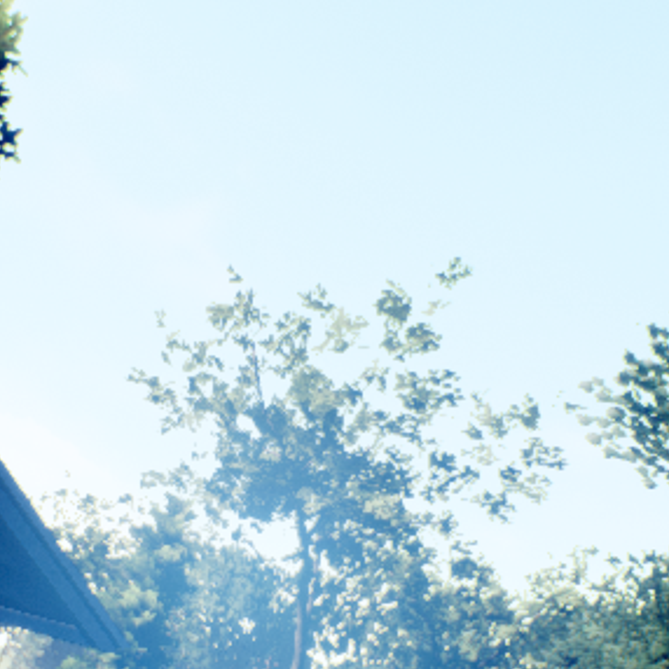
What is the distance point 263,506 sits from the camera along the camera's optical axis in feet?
117

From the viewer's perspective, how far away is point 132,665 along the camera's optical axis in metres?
36.5

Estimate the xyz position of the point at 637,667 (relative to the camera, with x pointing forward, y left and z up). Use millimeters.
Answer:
(37539, -15271, -17196)

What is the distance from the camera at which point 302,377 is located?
31001 mm

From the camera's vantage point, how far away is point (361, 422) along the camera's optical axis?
98.4ft

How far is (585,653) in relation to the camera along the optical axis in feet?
128

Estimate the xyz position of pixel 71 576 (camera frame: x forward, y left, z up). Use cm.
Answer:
(539, 206, -190)

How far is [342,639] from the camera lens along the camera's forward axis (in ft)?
110

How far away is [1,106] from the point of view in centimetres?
1925

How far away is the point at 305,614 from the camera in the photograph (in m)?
31.0

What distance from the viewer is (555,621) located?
44.6 m

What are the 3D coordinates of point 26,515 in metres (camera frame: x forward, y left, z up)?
(5.02, 2.23, -1.31)
